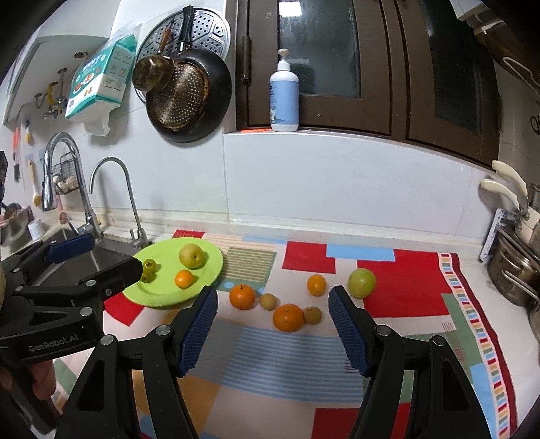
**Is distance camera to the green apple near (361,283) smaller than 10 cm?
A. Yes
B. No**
B

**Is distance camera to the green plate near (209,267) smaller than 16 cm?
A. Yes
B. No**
B

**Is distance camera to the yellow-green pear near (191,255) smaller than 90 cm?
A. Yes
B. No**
A

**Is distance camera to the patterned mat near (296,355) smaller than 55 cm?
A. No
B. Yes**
B

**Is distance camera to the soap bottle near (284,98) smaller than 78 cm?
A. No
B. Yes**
B

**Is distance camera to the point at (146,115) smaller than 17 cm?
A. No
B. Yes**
A

